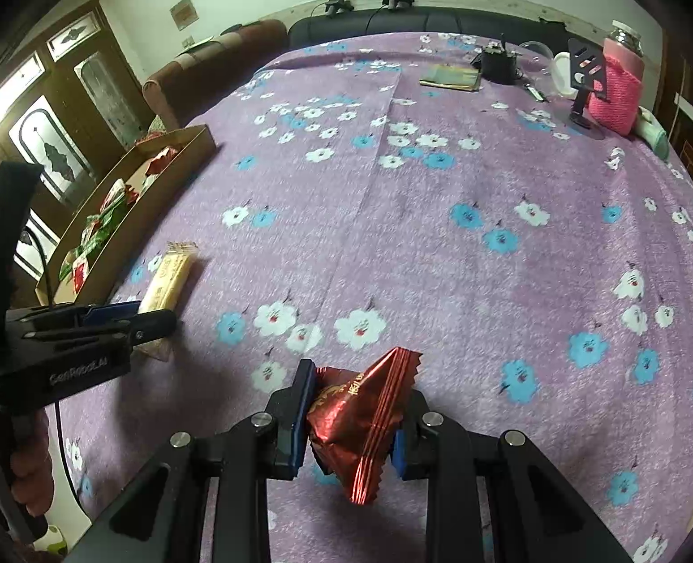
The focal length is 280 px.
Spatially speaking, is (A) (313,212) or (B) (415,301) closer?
(B) (415,301)

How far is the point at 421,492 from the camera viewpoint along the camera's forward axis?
92mm

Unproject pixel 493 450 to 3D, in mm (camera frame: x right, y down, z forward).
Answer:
(44, 50, 62)

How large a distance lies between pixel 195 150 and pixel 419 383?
0.340 m

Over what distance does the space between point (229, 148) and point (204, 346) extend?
25.7 cm

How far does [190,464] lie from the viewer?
54 millimetres

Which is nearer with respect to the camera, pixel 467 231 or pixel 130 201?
pixel 467 231

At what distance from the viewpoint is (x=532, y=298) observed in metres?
0.128

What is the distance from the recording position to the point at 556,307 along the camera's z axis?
122 mm

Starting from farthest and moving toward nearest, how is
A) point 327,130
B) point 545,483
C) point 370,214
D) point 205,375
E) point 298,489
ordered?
point 327,130 > point 370,214 > point 205,375 > point 298,489 > point 545,483

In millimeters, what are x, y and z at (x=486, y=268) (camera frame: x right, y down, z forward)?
(80, -8, 144)

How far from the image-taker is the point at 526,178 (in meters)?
0.175

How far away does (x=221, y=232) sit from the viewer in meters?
0.207

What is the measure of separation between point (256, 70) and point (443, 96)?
150.5cm

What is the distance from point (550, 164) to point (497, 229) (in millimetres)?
114

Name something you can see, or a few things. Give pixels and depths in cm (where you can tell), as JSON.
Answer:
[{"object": "brown sofa", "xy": [207, 69]}, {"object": "flat booklet", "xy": [449, 78], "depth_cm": 29.7}, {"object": "pink knitted-sleeve jar", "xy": [619, 91]}, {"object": "red foil snack packet", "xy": [363, 414], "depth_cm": 7.7}, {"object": "black phone stand", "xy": [583, 82]}]

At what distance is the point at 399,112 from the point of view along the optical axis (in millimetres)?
251

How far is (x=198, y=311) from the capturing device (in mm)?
169
